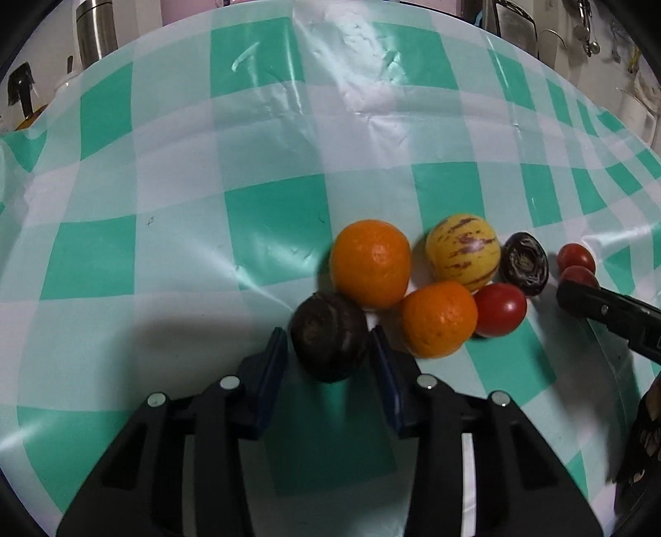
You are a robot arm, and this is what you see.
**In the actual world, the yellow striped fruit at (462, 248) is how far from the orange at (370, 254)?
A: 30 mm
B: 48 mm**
B

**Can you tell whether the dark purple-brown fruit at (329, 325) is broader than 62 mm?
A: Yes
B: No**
B

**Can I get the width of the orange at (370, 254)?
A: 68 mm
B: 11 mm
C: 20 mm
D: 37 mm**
D

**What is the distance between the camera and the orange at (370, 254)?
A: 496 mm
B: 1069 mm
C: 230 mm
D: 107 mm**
D

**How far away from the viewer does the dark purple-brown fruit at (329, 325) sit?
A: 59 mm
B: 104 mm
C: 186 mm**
B

